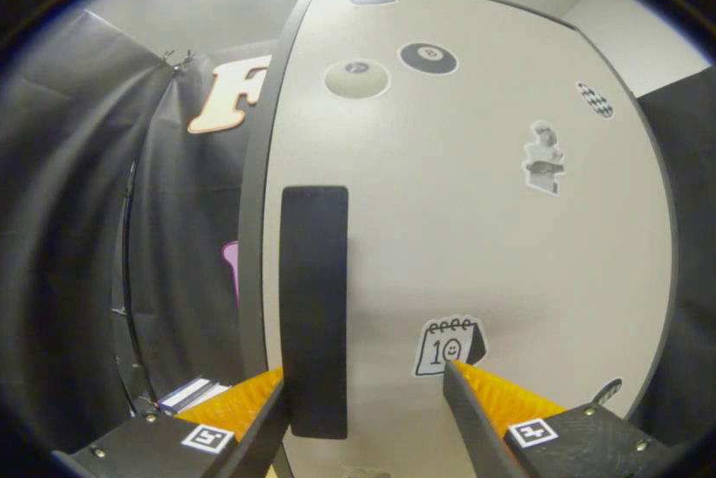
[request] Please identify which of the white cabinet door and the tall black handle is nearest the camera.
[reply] the tall black handle
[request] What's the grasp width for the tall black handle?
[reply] 2.9cm
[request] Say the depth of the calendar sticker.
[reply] 15.5cm
